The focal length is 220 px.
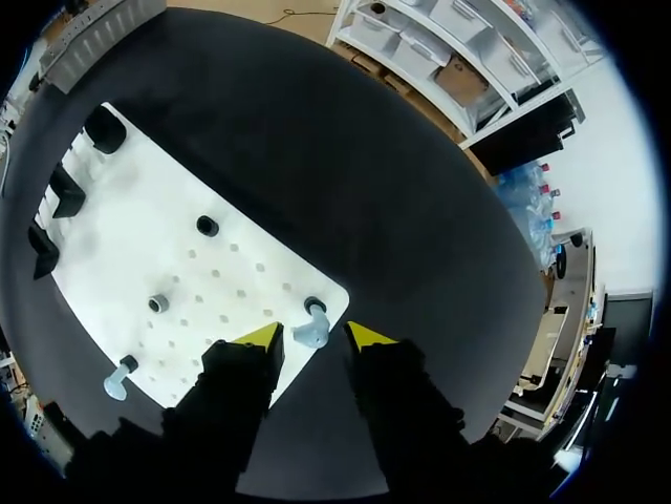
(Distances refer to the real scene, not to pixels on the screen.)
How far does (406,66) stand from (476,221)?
1316 millimetres

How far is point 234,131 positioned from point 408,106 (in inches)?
6.57

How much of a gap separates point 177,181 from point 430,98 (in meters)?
1.435

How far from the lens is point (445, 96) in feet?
3.321

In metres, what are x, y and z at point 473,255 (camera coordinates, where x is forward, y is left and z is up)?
(0.181, -0.149, -0.010)

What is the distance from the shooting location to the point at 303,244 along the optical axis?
145 millimetres

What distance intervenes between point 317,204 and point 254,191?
4.3 centimetres

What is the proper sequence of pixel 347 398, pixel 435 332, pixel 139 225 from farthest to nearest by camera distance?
pixel 435 332
pixel 347 398
pixel 139 225

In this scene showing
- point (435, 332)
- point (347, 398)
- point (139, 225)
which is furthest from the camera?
point (435, 332)

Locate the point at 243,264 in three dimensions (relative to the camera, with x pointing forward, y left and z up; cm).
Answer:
(12.7, 4.7, -1.1)

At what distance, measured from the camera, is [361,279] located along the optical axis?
0.496 ft

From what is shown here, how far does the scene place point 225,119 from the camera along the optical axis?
0.138 meters

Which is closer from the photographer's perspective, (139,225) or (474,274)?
(139,225)

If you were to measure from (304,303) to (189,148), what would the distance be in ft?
0.451

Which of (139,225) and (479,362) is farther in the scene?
(479,362)

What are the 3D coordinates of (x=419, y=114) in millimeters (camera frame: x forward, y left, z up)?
(183, -100, 133)

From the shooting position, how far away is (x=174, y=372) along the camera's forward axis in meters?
0.107

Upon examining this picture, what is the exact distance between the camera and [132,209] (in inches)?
4.33

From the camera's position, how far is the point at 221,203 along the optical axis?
0.127m

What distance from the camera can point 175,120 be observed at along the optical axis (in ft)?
0.420

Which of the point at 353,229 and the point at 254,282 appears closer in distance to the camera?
the point at 254,282

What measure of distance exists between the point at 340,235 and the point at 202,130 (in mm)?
131

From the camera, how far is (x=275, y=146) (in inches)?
5.72
